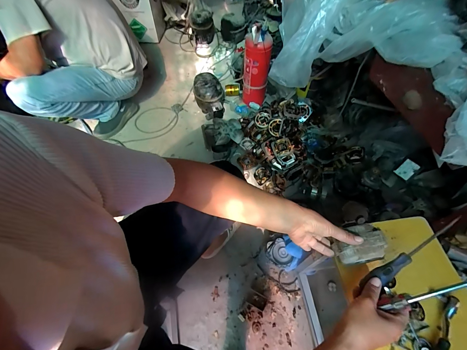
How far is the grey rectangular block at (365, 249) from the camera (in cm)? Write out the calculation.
Edges: (331, 244), (387, 244)
Actual span ≈ 10.7 cm
Span in pixels = 387 - 331 = 56 px
Focal length ≈ 230 px
Distance = focal length × actual span / span in pixels = 230 × 10.7 / 56 = 43.9 cm
